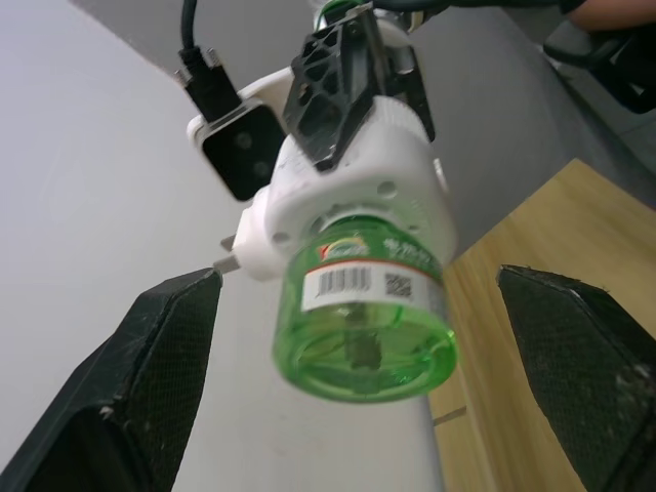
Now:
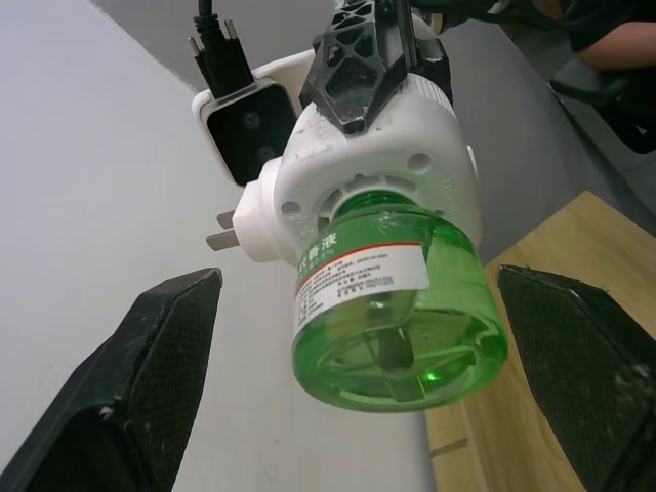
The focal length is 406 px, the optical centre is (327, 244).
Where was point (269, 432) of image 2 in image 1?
[274, 412]
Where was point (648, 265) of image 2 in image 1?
[634, 231]
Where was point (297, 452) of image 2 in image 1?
[303, 429]
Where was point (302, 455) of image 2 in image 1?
[308, 431]
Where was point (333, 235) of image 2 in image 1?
moved
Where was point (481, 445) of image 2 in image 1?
[479, 412]
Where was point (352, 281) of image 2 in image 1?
moved
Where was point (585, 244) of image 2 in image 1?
[575, 213]
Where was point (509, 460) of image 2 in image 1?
[506, 425]
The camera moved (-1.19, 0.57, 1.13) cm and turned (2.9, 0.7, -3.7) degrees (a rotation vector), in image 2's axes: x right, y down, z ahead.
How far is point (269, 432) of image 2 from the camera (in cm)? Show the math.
Match in image 1: (274, 412)
Lens distortion: small
Corrected for the turn = (274, 412) rotated by (-2.9, -0.7, 3.7) degrees = (256, 433)
Disparity in x = 256 - 269 = -13 px
Pixels from centre = 256 - 327 = -71 px
Depth = (focal length × move right - pixels from centre × move ahead) / disparity = (406 × (-1.19) - (-71) × 1.13) / (-13) = (-483.14 - (-80.23)) / (-13) = -402.91 / (-13) = 31.0 cm
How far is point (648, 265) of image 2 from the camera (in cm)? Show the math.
Match in image 1: (634, 231)
Lens distortion: too large to triangulate
Estimated depth ≈ 36.9 cm
